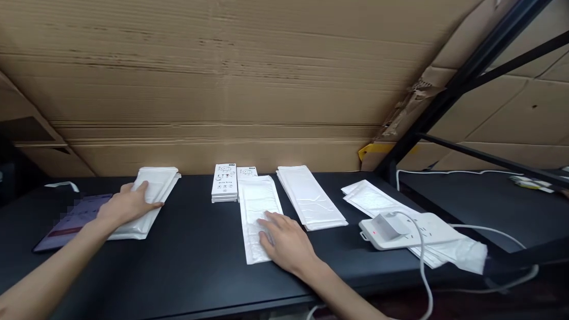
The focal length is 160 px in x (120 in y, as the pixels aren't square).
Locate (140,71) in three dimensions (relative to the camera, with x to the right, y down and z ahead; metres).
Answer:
(-0.304, -0.246, 0.279)

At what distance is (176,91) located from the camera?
0.329m

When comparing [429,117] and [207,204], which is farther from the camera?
[429,117]

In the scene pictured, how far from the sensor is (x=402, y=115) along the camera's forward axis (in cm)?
50.6

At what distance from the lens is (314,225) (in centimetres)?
39.3

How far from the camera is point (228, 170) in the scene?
1.560 feet

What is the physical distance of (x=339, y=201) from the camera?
0.480 metres

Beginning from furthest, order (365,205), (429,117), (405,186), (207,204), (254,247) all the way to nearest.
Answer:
(405,186) > (429,117) > (365,205) > (207,204) > (254,247)

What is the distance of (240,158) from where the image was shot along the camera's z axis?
516mm

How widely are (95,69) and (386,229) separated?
76.2cm

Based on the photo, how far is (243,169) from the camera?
513mm

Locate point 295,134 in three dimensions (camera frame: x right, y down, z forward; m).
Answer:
(0.032, -0.107, 0.514)

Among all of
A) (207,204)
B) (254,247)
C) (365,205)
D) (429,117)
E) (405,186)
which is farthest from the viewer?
(405,186)

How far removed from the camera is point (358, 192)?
51.5 centimetres

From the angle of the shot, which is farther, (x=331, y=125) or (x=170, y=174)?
(x=331, y=125)

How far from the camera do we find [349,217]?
1.446 ft

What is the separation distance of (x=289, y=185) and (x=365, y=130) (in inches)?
14.31

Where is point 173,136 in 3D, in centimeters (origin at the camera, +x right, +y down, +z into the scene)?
(-32.1, -8.9, 40.6)

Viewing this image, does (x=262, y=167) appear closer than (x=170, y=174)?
No

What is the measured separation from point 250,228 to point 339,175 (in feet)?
1.400

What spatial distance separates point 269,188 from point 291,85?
14.48 inches

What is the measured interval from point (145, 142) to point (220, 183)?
27.2 cm

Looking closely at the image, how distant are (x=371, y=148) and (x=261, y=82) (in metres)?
0.481
